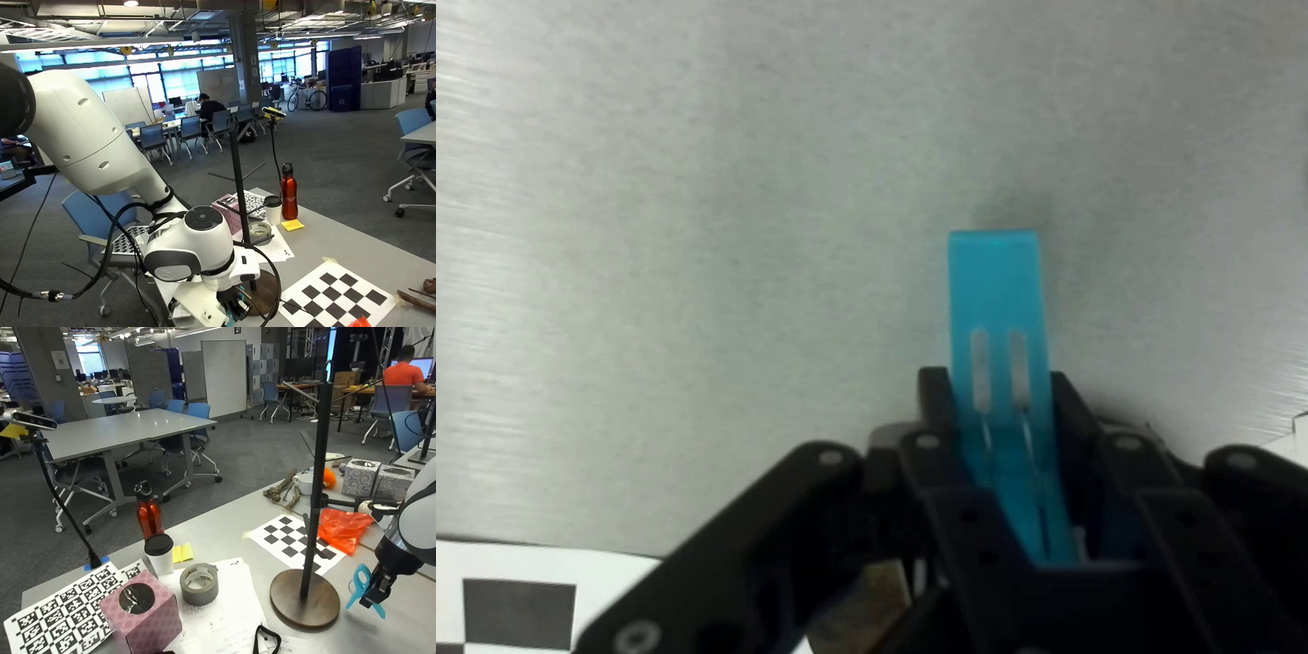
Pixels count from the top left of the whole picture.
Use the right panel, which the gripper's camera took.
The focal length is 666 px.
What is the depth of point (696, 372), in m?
0.218
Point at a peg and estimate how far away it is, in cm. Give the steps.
Pixel: (995, 291)
Endpoints: (957, 406), (1051, 394)
Size in the image = √((1051 − 957)² + (406 − 394)²) = 95 px
Physical size ≈ 2.2 cm
Depth = focal length × physical size ÷ size in the image = 666 × 2.2 ÷ 95 = 15.4 cm
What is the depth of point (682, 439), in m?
0.232
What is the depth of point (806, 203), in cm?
19.4
